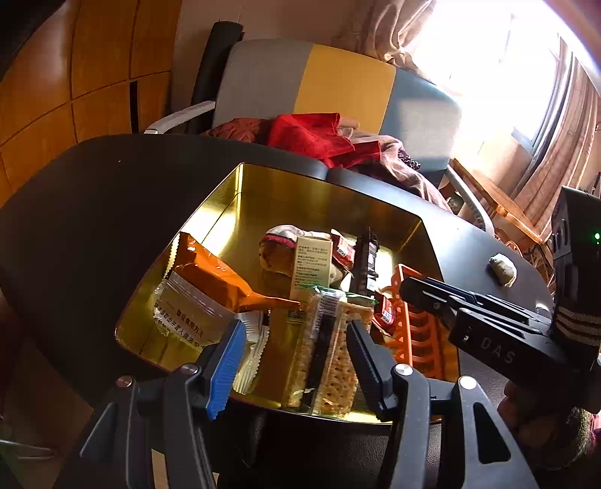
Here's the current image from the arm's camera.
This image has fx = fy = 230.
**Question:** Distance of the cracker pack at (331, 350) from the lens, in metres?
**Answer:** Close to 0.153 m.

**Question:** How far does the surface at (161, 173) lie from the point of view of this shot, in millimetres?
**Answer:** Roughly 358 mm.

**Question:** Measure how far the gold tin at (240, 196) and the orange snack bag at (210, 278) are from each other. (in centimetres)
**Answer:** I'd say 21.1 cm.

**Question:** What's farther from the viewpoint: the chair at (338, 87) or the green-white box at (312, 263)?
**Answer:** That's the chair.

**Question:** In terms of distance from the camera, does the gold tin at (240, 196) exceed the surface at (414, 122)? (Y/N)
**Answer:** N

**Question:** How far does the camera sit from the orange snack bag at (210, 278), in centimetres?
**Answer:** It's about 14.7 cm away.

